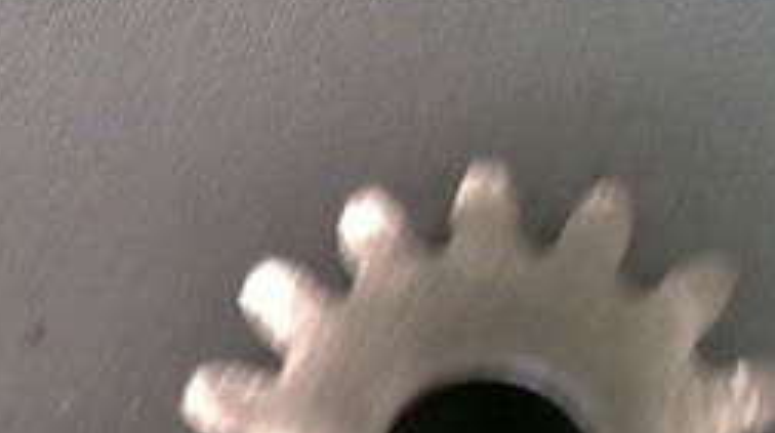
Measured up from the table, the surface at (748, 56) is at 0 mm.
